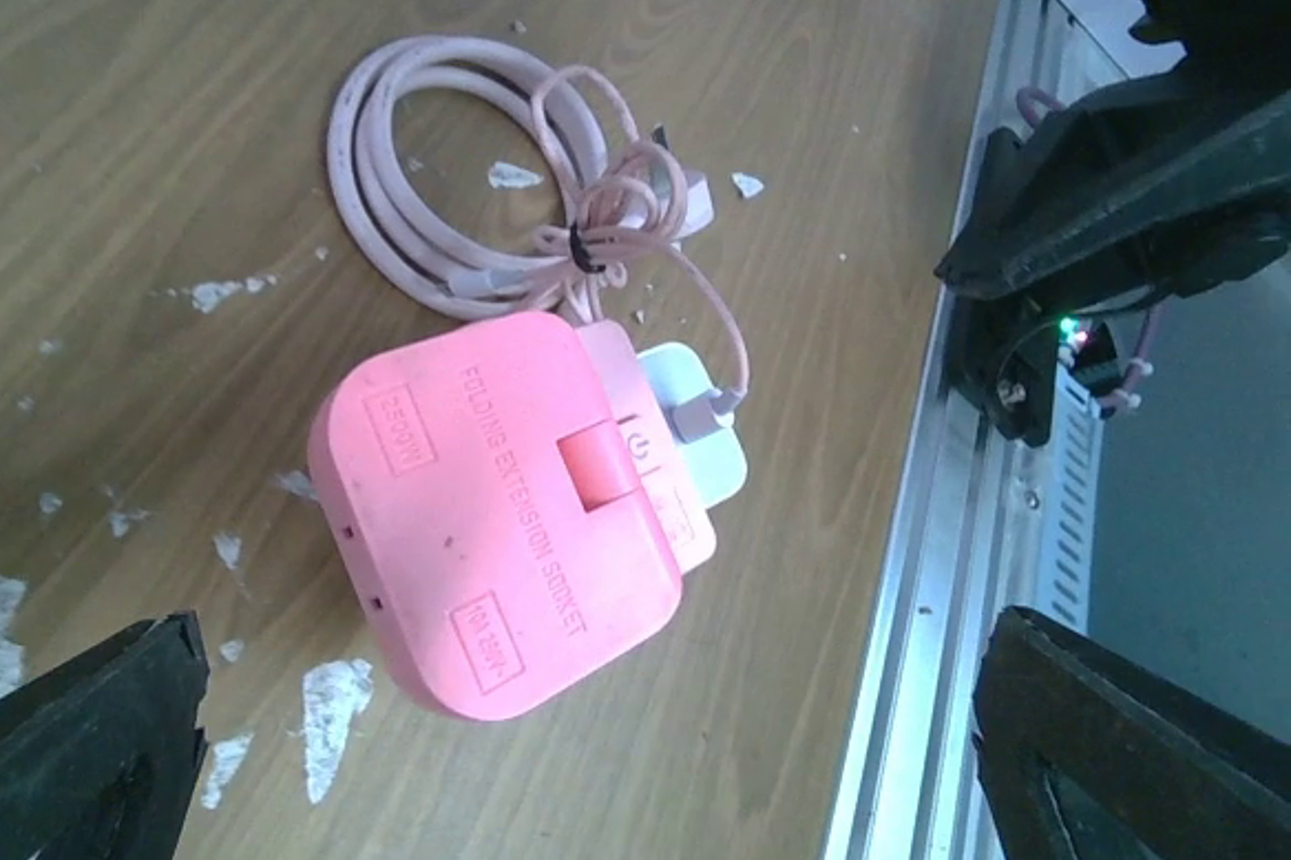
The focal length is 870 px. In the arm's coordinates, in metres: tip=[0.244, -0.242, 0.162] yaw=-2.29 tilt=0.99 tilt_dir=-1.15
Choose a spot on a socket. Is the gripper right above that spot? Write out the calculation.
Socket: pixel (507, 536)
Where the gripper would land: (416, 692)
Gap right in the image ~ 0.014 m
Gap up in the image ~ 0.025 m
Image right, in the arm's axes = (cos(yaw), sin(yaw)) = (cos(-2.29), sin(-2.29)) = (-0.659, -0.752)
Image up, in the arm's axes = (-sin(yaw), cos(yaw)) = (0.752, -0.659)
Move = gap right * image right + gap up * image up = 0.014 * (-0.659, -0.752) + 0.025 * (0.752, -0.659) = (0.010, -0.027) m
Goal = tip + move = (0.244, -0.242) + (0.010, -0.027) = (0.254, -0.269) m
Length of the move = sqrt(0.010**2 + (-0.027)**2) = 0.029 m
Lined up (within 0.02 m)? 0.029 >= 0.02, so no
